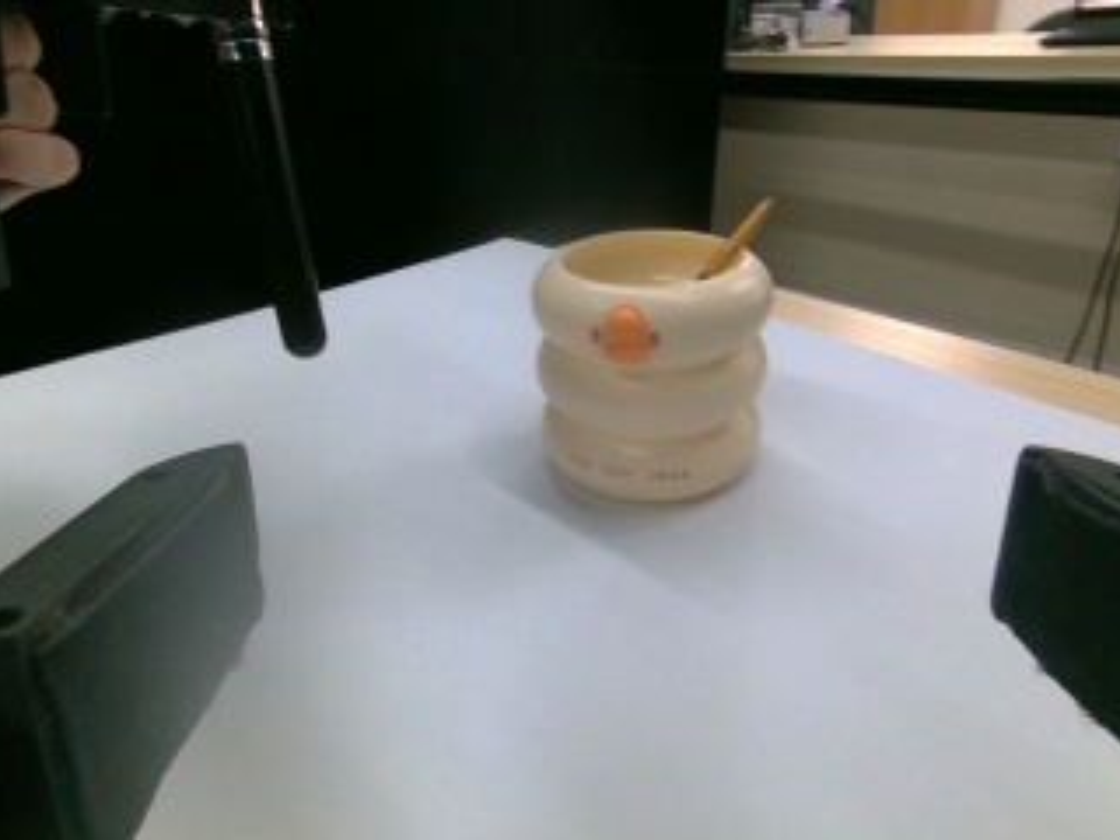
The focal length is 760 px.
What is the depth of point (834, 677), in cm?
24.6
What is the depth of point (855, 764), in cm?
21.7
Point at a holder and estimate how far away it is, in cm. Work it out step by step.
Position in the image: (656, 369)
Edge pixels: (540, 374), (763, 352)
Apparent size = √((763 − 540)² + (374 − 352)²) = 224 px
Physical size ≈ 9.5 cm
Depth = focal length × physical size / apparent size = 760 × 9.5 / 224 = 32.2 cm
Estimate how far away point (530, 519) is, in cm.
33.1
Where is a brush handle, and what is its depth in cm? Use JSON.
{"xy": [281, 194], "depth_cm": 19.1}
